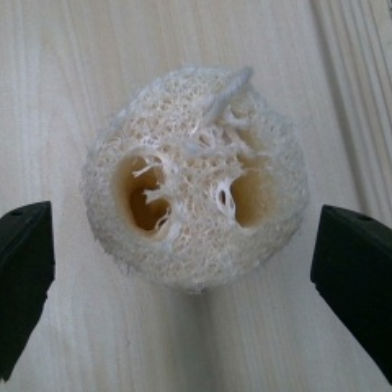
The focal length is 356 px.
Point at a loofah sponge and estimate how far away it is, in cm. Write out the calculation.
Position in the image: (193, 175)
Opposite edges: (103, 248), (283, 117)
Size in the image = sqrt((283 - 103)^2 + (248 - 117)^2) = 223 px
True size: about 6.2 cm
Distance from the camera = focal length * true size / size in the image = 356 * 6.2 / 223 = 9.9 cm
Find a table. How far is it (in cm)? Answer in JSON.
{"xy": [7, 98], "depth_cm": 18.7}
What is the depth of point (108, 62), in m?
0.18
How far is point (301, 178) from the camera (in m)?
0.10
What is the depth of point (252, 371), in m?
0.17
